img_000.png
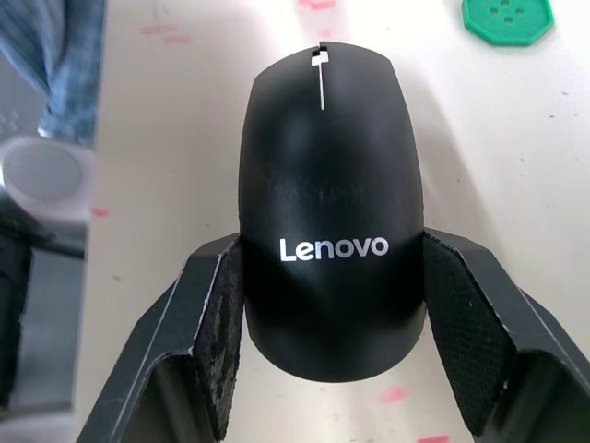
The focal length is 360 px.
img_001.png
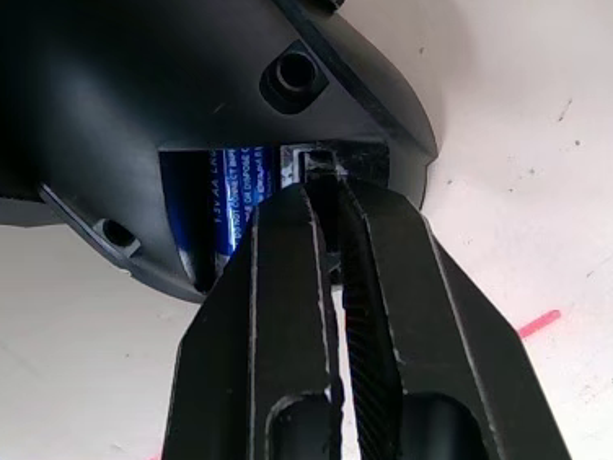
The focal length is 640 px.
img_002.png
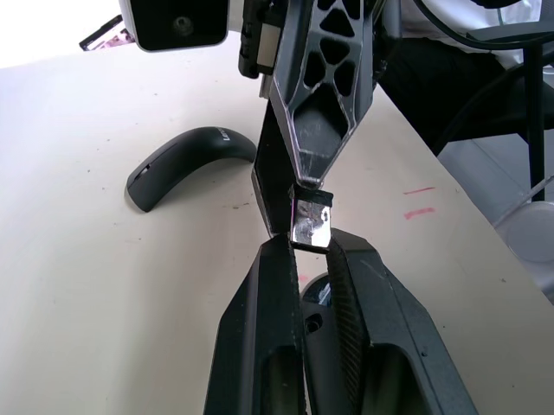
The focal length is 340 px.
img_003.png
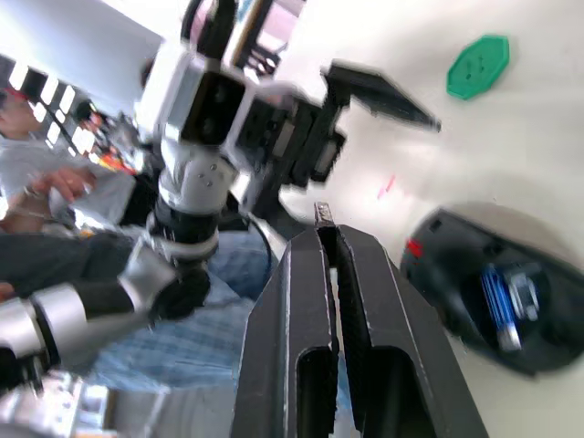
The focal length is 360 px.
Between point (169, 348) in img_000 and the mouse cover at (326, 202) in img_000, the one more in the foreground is point (169, 348) in img_000.
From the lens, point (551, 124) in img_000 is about 0.178m away.
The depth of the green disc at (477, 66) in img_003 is 0.251m.
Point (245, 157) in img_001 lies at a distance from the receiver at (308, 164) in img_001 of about 0.011m.
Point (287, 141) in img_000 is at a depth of 0.095m.
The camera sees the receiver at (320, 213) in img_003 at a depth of 0.113m.
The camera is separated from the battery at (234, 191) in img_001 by 0.115m.
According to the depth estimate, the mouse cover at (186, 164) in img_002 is 0.270m from the camera.
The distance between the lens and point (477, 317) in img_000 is 0.063m.
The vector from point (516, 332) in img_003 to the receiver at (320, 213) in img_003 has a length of 0.115m.
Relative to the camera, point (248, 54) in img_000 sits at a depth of 0.200m.
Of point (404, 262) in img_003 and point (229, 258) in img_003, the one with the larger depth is point (229, 258) in img_003.
